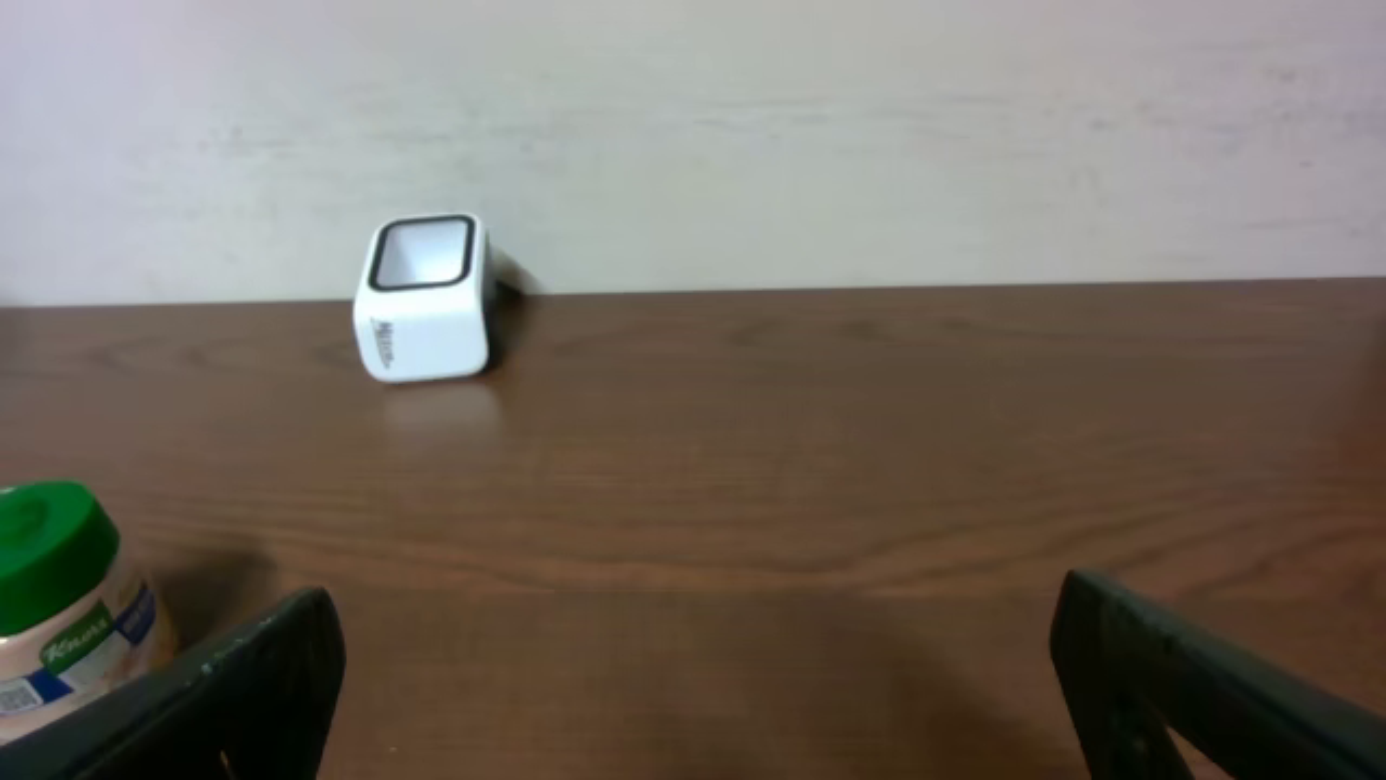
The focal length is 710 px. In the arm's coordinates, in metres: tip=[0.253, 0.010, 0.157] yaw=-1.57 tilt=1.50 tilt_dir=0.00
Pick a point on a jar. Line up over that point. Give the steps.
Jar: pixel (89, 638)
Going straight down, the gripper lands: below the image
Error right in the image ~ -0.233 m
Error up in the image ~ 0.115 m
Image right, in the arm's axes = (cos(yaw), sin(yaw)) = (cos(-1.57), sin(-1.57)) = (0.001, -1.000)
Image up, in the arm's axes = (-sin(yaw), cos(yaw)) = (1.000, 0.001)
Move = error right * image right + error up * image up = -0.233 * (0.001, -1.000) + 0.115 * (1.000, 0.001) = (0.115, 0.233) m
Goal = tip + move = (0.253, 0.010) + (0.115, 0.233) = (0.368, 0.243) m
Length of the move = sqrt(0.115**2 + 0.233**2) = 0.260 m
Lined up already (within 0.02 m)? 0.260 >= 0.02, so no
